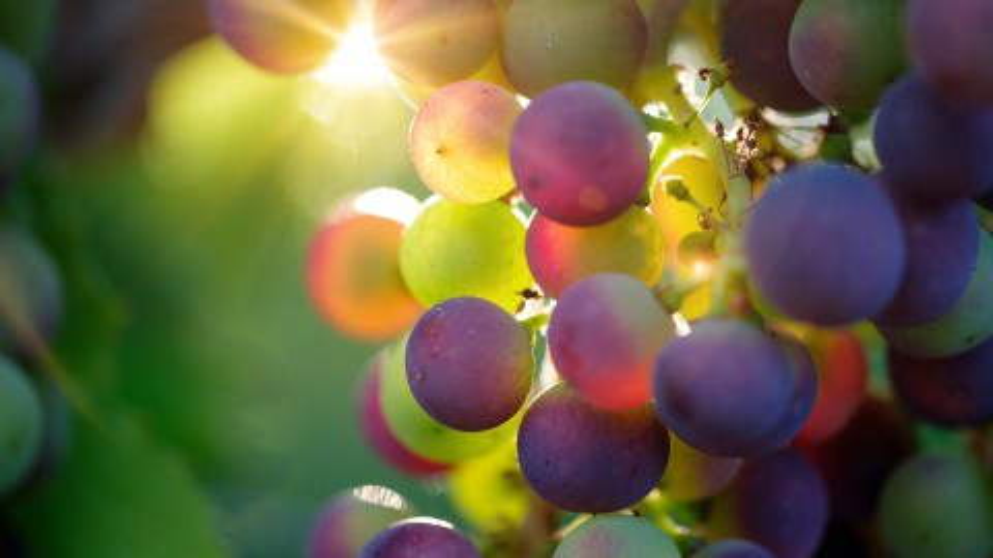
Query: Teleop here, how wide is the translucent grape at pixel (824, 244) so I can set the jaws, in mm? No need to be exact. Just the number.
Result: 15
